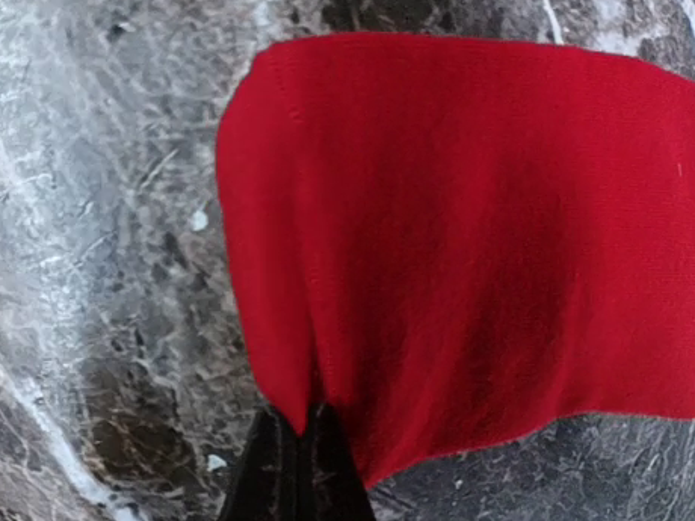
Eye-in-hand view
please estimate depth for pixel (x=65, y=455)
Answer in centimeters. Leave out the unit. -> 8.5
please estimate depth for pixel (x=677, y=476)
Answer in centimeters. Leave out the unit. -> 13.8
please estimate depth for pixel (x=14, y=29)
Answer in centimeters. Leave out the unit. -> 6.6
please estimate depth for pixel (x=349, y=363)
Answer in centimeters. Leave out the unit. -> 8.8
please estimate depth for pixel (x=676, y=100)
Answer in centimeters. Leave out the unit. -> 9.7
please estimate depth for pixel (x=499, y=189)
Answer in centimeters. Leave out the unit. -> 8.9
